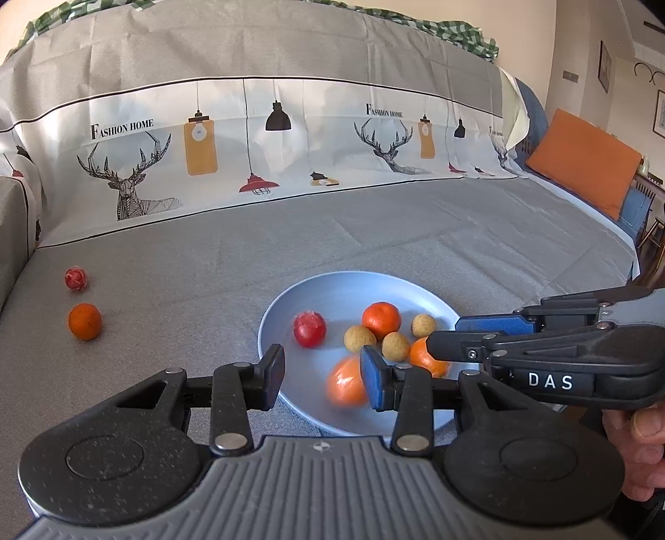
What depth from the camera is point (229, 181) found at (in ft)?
1.865

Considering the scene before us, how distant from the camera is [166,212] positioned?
0.474 m

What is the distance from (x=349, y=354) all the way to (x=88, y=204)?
53.1cm

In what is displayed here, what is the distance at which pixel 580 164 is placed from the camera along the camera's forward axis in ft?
3.070

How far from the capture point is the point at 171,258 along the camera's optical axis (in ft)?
1.231

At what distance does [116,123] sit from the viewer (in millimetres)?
428

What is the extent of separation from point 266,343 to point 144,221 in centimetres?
34.5

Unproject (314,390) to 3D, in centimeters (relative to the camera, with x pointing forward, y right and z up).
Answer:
(24.2, -0.9, -9.2)

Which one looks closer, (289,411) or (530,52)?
(289,411)

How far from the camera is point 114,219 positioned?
0.439m

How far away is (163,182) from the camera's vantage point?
0.511 metres

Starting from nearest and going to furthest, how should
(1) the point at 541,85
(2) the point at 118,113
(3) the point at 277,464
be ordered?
1. (3) the point at 277,464
2. (2) the point at 118,113
3. (1) the point at 541,85

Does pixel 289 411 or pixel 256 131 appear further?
pixel 256 131

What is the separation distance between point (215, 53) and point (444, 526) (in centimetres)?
69.1

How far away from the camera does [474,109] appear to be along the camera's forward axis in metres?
0.863

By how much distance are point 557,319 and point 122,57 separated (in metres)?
0.721

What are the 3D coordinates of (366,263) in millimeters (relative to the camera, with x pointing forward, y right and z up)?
(406, 54, 18)

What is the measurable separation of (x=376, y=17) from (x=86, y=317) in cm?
91.4

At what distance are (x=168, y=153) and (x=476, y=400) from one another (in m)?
0.613

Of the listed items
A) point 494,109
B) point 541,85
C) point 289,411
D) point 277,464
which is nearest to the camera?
point 277,464

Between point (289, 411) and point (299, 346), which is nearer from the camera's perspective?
point (289, 411)

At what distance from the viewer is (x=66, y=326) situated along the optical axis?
25.0 centimetres

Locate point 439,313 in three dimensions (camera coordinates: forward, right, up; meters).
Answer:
(0.310, 0.120, -0.038)
